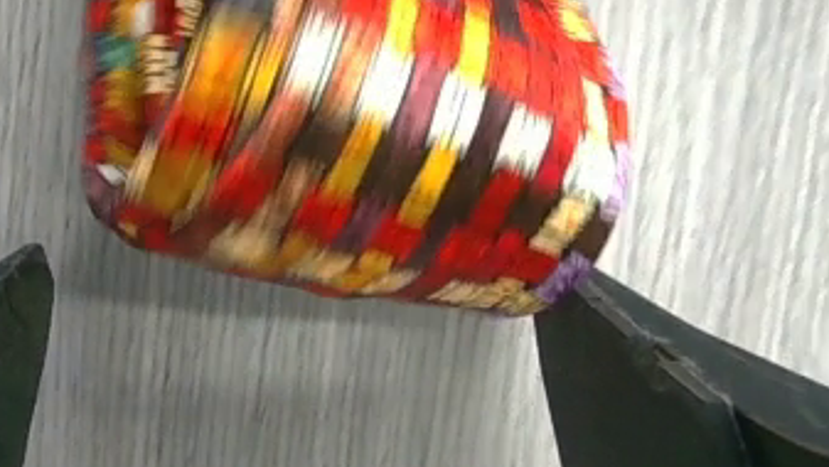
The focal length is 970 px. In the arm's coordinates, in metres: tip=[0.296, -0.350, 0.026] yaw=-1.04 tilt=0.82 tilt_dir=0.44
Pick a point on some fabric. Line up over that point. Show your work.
Fabric: at (357, 94)
Going straight down, the gripper lands at: (302, 273)
Error right in the image ≈ 0.002 m
Error up in the image ≈ 0.028 m
Image right, in the arm's axes = (cos(yaw), sin(yaw)) = (cos(-1.04), sin(-1.04)) = (0.506, -0.862)
Image up, in the arm's axes = (-sin(yaw), cos(yaw)) = (0.862, 0.506)
Move = error right × image right + error up × image up = 0.002 × (0.506, -0.862) + 0.028 × (0.862, 0.506) = (0.025, 0.012) m
Goal = tip + move = (0.296, -0.350) + (0.025, 0.012) = (0.321, -0.338) m
Distance to move = √(0.025² + 0.012²) = 0.028 m
Lined up to begin with (within 0.02 m)? 0.028 ≥ 0.02, so no
